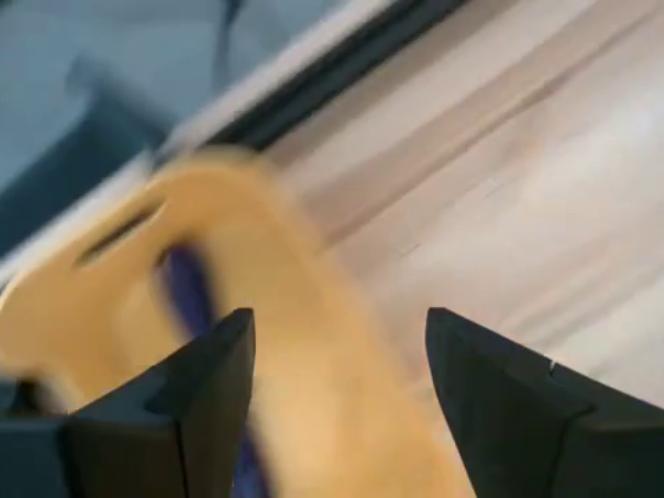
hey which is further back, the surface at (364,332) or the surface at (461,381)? The surface at (364,332).
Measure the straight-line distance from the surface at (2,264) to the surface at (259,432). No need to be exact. Around 182mm.
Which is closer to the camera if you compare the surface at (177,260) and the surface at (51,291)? The surface at (51,291).
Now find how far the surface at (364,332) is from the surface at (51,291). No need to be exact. Around 155mm.
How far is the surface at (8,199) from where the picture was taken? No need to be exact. Around 257mm.
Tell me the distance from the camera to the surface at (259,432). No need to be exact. Around 249mm.
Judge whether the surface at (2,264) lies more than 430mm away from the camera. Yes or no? No.
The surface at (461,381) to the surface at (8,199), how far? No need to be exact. Around 282mm.
